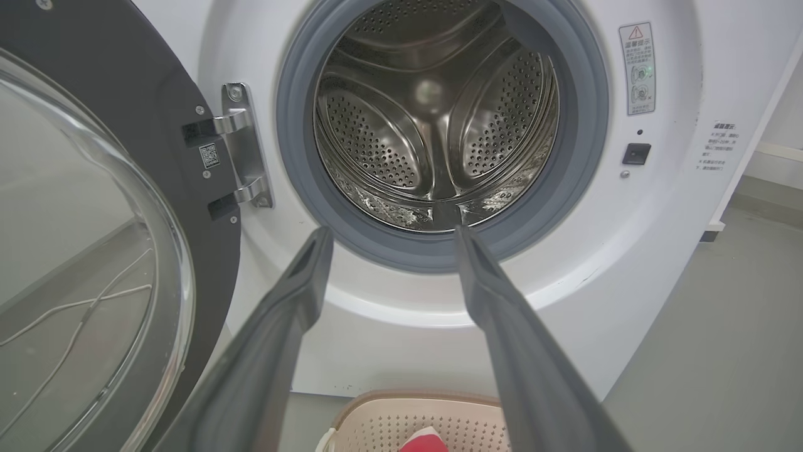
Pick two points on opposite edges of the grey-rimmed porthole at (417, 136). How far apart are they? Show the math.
True size: about 33.9 cm
Edges: (278, 136), (604, 136)
Apparent size = 604 - 278 = 326 px
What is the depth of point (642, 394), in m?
0.577
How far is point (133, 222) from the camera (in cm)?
22.5
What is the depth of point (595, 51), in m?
0.275
